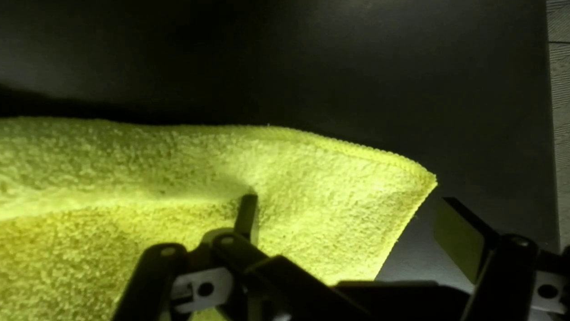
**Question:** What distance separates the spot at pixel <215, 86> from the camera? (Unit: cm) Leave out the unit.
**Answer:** 13.7

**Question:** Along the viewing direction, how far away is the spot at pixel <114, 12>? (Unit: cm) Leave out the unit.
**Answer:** 12.1

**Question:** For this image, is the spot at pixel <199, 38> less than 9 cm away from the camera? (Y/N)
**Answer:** N

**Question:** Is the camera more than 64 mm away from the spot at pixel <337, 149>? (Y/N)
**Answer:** Y

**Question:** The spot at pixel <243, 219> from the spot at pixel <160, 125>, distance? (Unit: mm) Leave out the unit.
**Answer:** 52

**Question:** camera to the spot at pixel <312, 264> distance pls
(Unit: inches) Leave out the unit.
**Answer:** 6.8

